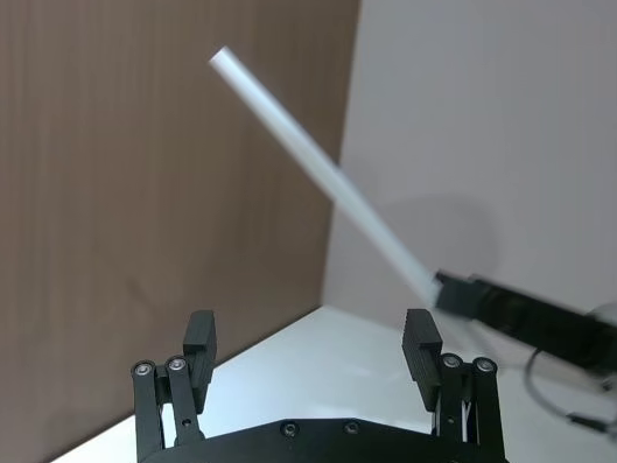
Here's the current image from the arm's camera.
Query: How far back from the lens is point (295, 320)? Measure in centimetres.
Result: Seen from the camera, point (295, 320) lies at a depth of 83 centimetres.
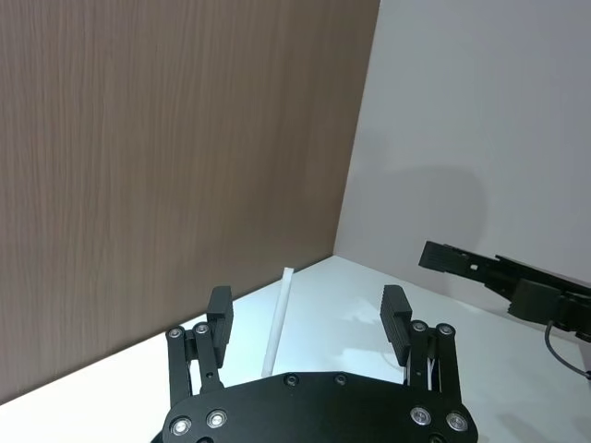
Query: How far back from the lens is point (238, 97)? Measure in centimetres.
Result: Seen from the camera, point (238, 97) lies at a depth of 48 centimetres.
